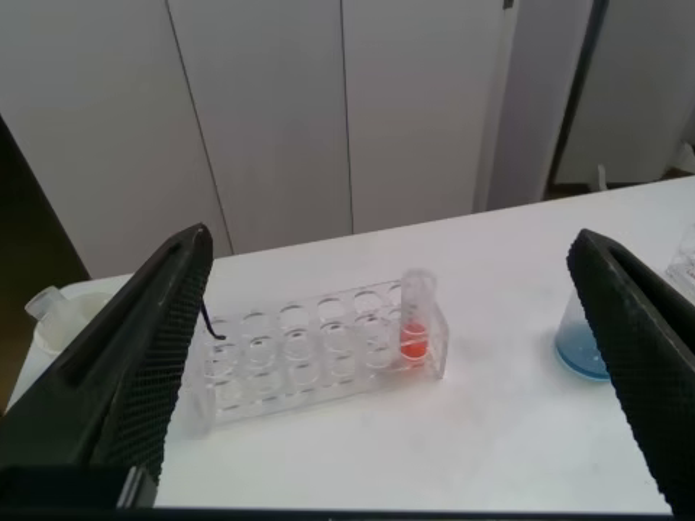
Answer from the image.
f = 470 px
Along the camera's viewing axis, the point at (38, 130) is 100.6 cm out.
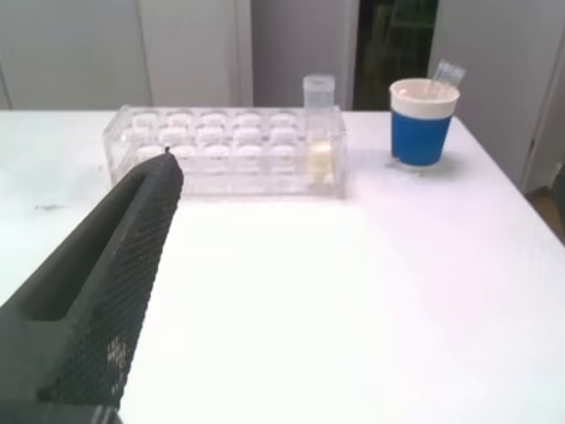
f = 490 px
Along the camera's viewing axis, the blue-banded paper cup seen at (422, 122) is 52.3 cm out.
